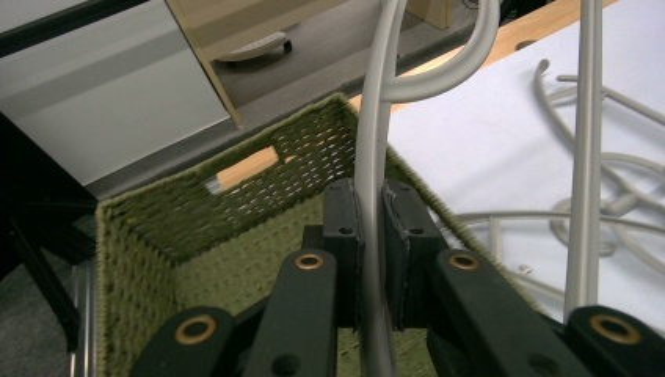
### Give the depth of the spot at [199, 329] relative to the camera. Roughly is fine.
6 cm.

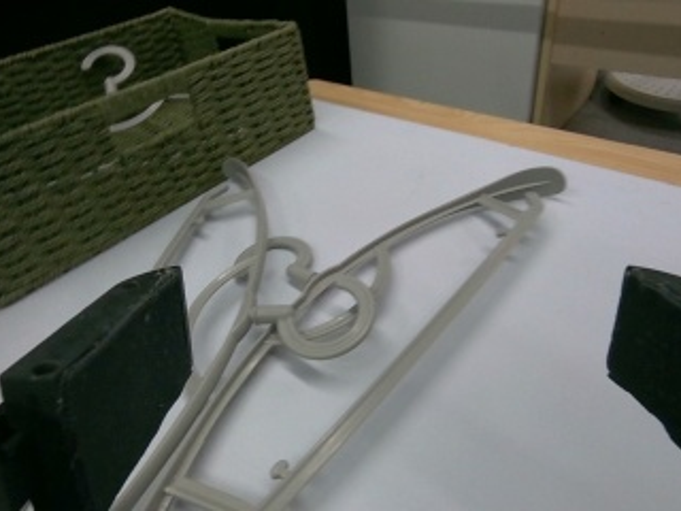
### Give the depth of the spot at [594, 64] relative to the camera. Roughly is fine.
132 cm.

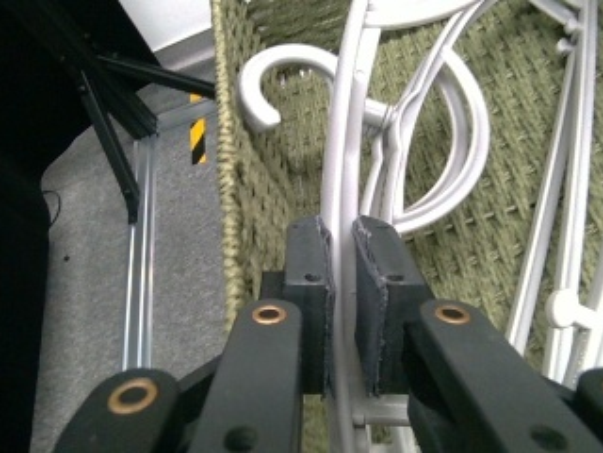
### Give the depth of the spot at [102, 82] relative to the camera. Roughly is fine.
115 cm.

